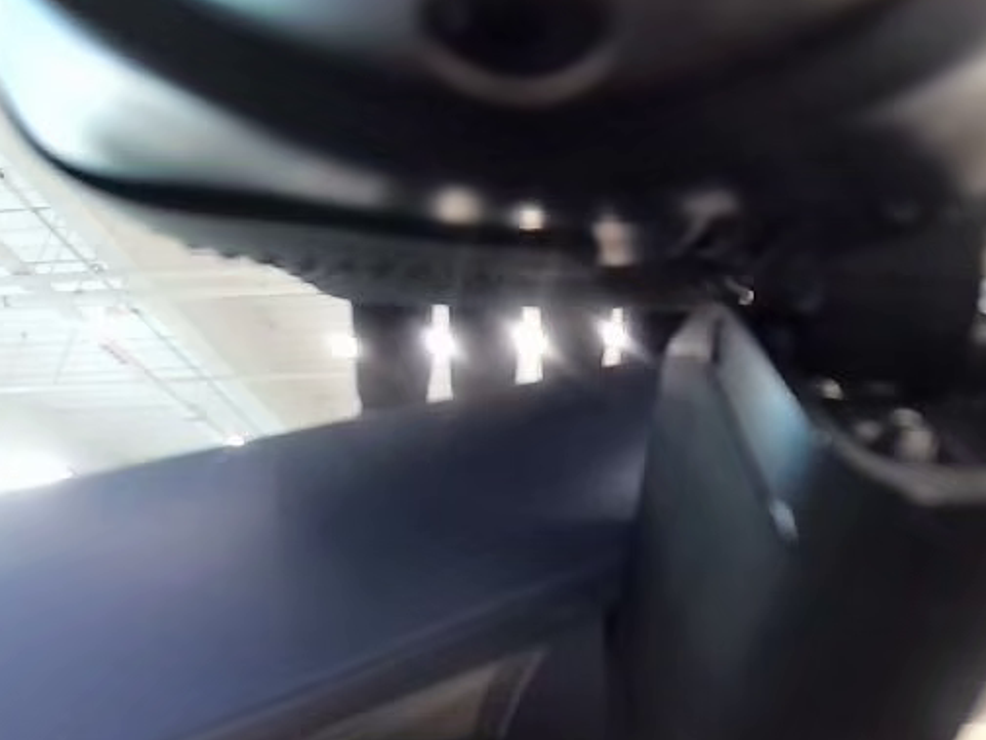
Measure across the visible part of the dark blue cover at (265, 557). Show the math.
Actual size: about 3.5 cm
Opposite edges: (241, 446), (304, 734)
Size in the image = sqrt((304 - 241)^2 + (734 - 446)^2) = 295 px
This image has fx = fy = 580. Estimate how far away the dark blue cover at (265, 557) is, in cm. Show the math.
Distance from the camera = focal length * actual size / size in the image = 580 * 3.5 / 295 = 6.9 cm
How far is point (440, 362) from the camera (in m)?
0.090
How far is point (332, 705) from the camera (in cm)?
6.1
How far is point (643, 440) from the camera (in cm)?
8.0
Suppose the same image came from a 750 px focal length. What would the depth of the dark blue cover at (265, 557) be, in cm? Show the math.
Distance from the camera = focal length * actual size / size in the image = 750 * 3.5 / 295 = 8.9 cm
